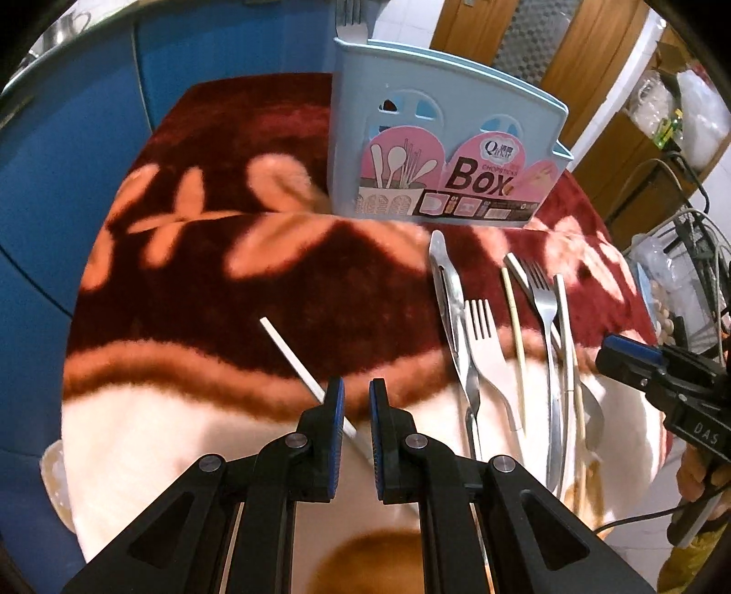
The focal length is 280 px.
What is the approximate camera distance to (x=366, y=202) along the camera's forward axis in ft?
0.57

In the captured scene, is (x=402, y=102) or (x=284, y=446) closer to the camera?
(x=284, y=446)

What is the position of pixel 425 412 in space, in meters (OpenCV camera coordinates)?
(0.033, 0.051, 0.134)

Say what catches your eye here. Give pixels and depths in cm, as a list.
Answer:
- dark red blanket (219, 283): 14.4 cm
- single white chopstick (299, 367): 13.4 cm

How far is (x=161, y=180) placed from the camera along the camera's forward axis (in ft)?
0.58

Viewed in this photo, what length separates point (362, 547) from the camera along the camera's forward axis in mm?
101

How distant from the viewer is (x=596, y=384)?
0.16 meters

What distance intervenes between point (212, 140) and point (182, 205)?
81 millimetres

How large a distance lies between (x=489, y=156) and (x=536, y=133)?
41 millimetres

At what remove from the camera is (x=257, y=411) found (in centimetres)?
12.2

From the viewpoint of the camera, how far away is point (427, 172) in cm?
15.6

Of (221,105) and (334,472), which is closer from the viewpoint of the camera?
(334,472)

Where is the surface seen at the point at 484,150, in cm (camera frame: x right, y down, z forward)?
(7.8, -10.1, 14.1)

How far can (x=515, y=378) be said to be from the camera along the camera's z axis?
149 millimetres

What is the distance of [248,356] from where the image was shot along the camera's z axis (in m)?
0.13

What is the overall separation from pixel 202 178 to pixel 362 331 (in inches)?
6.96

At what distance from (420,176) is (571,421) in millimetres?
193

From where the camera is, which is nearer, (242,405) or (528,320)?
(242,405)
